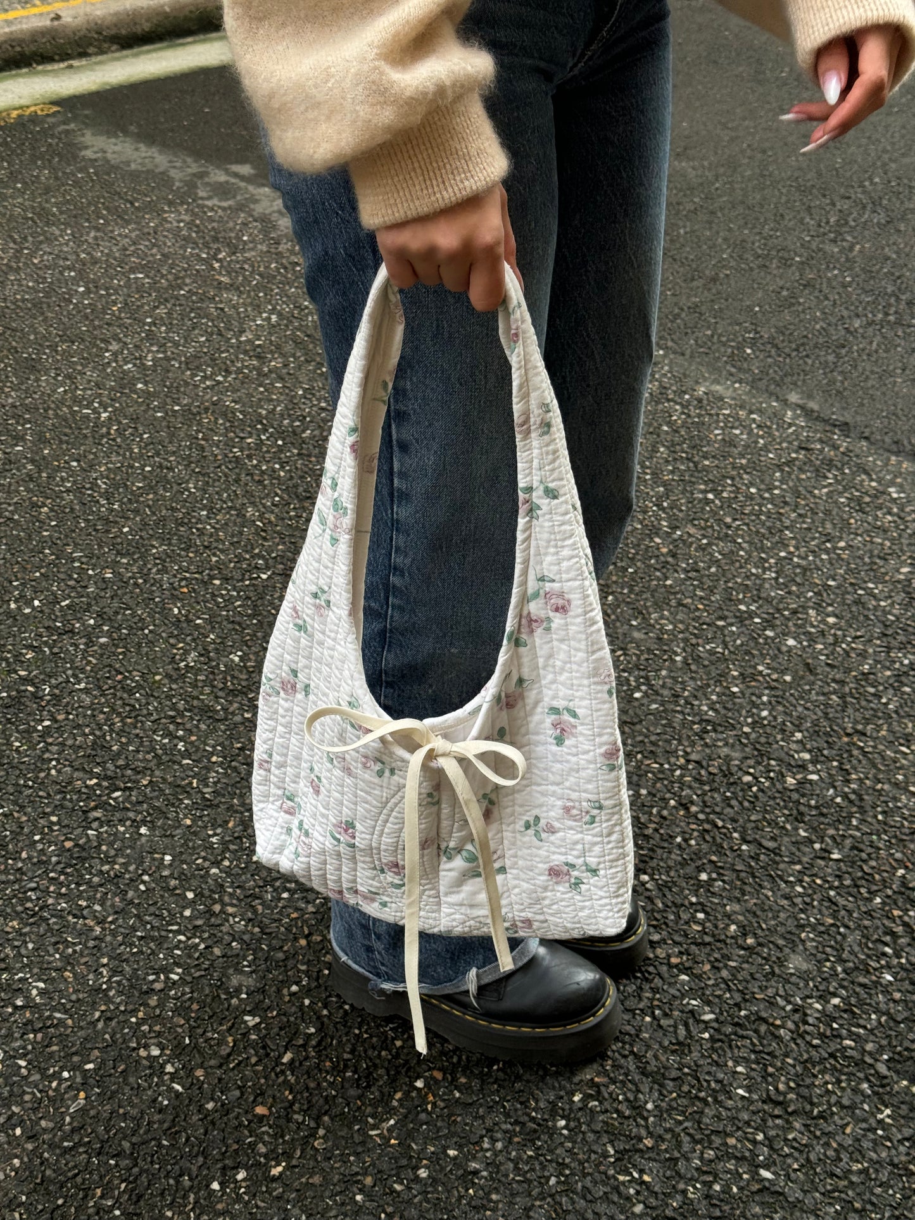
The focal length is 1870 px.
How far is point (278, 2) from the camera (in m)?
1.245
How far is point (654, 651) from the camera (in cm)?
222.7
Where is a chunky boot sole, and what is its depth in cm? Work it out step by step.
Position in the image: (487, 1027)
Opposite edges: (335, 991), (609, 1042)
Apparent size = √((609 − 335)² + (1042 − 991)²) = 279 px
True size ≈ 24.9 cm
Distance = focal length × true size / apparent size = 1870 × 24.9 / 279 = 166.9 cm
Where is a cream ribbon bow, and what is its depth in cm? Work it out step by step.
Position in the image: (413, 826)
Opposite edges: (417, 721), (425, 1053)
Apparent size = √((425 − 417)² + (1053 − 721)²) = 332 px
True size ≈ 25.5 cm
Distance = focal length × true size / apparent size = 1870 × 25.5 / 332 = 143.6 cm
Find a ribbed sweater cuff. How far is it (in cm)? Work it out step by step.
Position in the image: (430, 165)
Opposite edges: (359, 204), (493, 131)
Apparent size = √((493 − 359)² + (204 − 131)²) = 153 px
True size ≈ 10.2 cm
Distance = focal length × true size / apparent size = 1870 × 10.2 / 153 = 124.7 cm
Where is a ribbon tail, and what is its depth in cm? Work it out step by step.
Position in the image: (414, 896)
Opposite edges: (414, 754), (421, 1054)
Apparent size = √((421 − 414)² + (1054 − 754)²) = 300 px
True size ≈ 23.9 cm
Distance = focal length × true size / apparent size = 1870 × 23.9 / 300 = 149.0 cm
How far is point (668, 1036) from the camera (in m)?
1.717
